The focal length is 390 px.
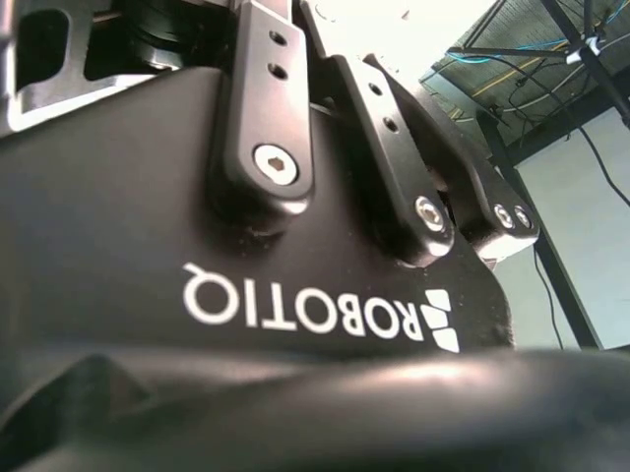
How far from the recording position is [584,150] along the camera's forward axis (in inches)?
48.77

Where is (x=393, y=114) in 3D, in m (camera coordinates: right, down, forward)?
(0.022, -0.033, 0.107)

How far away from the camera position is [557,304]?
3.913 ft

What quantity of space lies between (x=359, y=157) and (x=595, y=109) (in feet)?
4.838

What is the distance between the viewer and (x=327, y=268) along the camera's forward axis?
75 millimetres

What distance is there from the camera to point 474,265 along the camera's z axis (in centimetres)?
9.9

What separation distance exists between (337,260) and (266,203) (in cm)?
1.9

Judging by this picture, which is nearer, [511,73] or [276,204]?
[276,204]

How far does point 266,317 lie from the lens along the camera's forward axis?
6.4cm

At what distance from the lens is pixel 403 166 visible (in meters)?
0.094

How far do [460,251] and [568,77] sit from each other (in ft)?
4.622

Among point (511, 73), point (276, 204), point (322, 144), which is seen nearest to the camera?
point (276, 204)

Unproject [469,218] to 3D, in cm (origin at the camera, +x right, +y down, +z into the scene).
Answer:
(4.5, -0.5, 11.2)

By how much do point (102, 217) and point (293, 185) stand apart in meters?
0.032

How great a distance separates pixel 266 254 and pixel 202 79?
45mm

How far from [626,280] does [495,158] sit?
0.534m

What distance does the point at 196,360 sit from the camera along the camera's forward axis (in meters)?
0.055

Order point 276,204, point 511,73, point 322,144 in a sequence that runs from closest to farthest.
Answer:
1. point 276,204
2. point 322,144
3. point 511,73

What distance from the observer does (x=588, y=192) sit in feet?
4.008

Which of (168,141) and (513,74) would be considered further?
(513,74)

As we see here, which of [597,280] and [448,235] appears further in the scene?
[597,280]

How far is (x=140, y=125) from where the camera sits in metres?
0.072

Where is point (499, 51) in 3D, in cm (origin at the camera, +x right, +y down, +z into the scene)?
(45.4, -44.5, 93.8)
